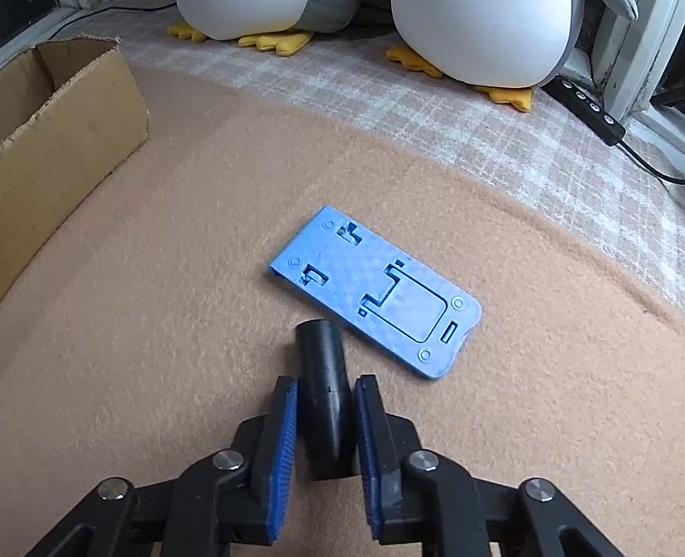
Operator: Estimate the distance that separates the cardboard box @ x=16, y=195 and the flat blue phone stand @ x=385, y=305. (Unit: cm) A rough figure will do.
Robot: They're about 17 cm apart.
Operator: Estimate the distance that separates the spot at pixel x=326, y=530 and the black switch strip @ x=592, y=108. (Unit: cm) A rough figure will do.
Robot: They're about 29 cm apart.
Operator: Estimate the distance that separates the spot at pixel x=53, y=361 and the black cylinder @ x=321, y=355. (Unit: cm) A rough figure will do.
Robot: They're about 12 cm apart.
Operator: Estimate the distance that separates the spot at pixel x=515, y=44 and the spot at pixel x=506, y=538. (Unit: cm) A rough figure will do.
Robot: They're about 23 cm apart.
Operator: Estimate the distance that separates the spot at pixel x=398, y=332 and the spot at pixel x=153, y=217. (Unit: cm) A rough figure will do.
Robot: They're about 13 cm apart.
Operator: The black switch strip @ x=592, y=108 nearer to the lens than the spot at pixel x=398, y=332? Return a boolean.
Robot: False
